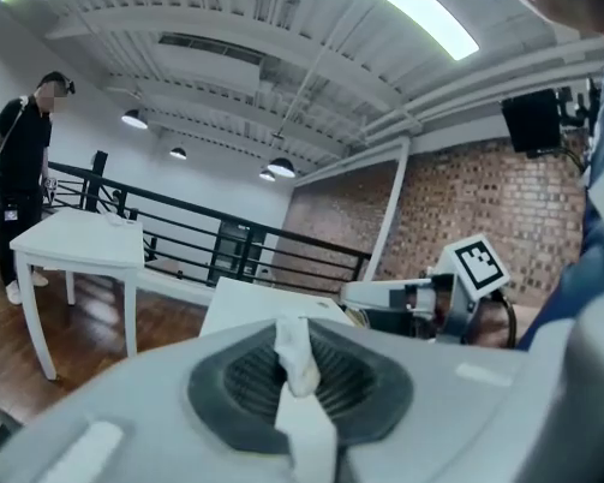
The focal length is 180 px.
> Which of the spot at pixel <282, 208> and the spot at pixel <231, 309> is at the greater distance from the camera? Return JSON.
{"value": "spot at pixel <282, 208>"}
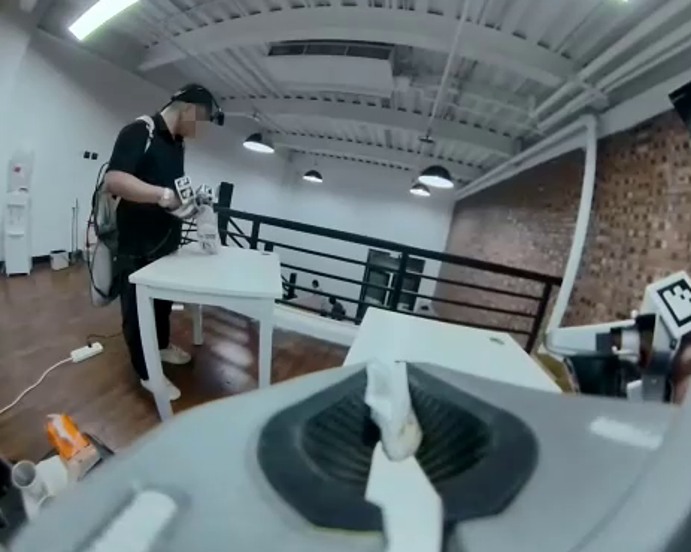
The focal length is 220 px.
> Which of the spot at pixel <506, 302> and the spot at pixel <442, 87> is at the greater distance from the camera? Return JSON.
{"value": "spot at pixel <506, 302>"}
